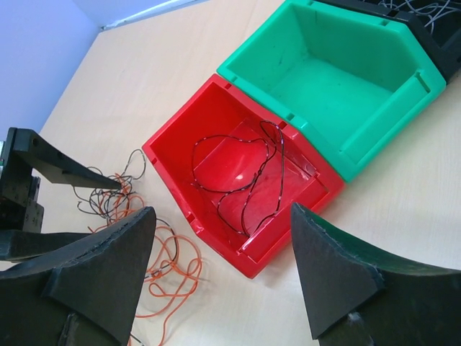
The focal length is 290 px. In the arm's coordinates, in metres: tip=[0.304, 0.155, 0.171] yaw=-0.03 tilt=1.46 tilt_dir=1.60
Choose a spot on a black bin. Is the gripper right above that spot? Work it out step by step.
Black bin: pixel (432, 14)
Where the gripper would land: (304, 273)
Offset right in the image ≈ 0.174 m
Offset up in the image ≈ 0.221 m
Image right, in the arm's axes = (cos(yaw), sin(yaw)) = (cos(-0.03), sin(-0.03)) = (1.000, -0.030)
Image up, in the arm's axes = (-sin(yaw), cos(yaw)) = (0.030, 1.000)
Move = offset right * image right + offset up * image up = 0.174 * (1.000, -0.030) + 0.221 * (0.030, 1.000) = (0.181, 0.216) m
Goal = tip + move = (0.304, 0.155) + (0.181, 0.216) = (0.485, 0.371) m
Distance to move = sqrt(0.181^2 + 0.216^2) = 0.282 m
Lined up (within 0.02 m)? 0.282 >= 0.02, so no
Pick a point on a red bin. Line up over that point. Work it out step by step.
Red bin: pixel (176, 180)
Where the gripper would land: (304, 273)
Offset right in the image ≈ -0.099 m
Offset up in the image ≈ 0.089 m
Image right, in the arm's axes = (cos(yaw), sin(yaw)) = (cos(-0.03), sin(-0.03)) = (1.000, -0.030)
Image up, in the arm's axes = (-sin(yaw), cos(yaw)) = (0.030, 1.000)
Move = offset right * image right + offset up * image up = -0.099 * (1.000, -0.030) + 0.089 * (0.030, 1.000) = (-0.096, 0.092) m
Goal = tip + move = (0.304, 0.155) + (-0.096, 0.092) = (0.208, 0.247) m
Distance to move = sqrt((-0.096)^2 + 0.092^2) = 0.133 m
Lined up before the move (within 0.02 m)? 0.133 >= 0.02, so no
